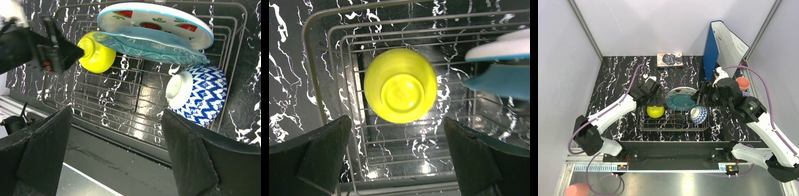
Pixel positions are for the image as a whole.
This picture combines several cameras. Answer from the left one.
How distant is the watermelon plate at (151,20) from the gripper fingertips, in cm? 20.2 cm
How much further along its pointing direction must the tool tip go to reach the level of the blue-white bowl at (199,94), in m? 0.086 m
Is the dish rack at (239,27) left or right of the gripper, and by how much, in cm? right: 24.7 cm
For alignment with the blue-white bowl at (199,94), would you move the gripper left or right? right
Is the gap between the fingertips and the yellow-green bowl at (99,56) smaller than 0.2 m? no
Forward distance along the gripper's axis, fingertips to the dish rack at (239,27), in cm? 23.7 cm
